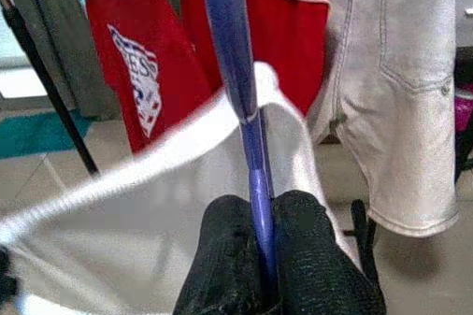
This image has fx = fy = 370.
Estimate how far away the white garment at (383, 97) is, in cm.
56.2
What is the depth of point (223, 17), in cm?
6.7
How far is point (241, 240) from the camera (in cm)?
7.4
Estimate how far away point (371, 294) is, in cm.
6.3
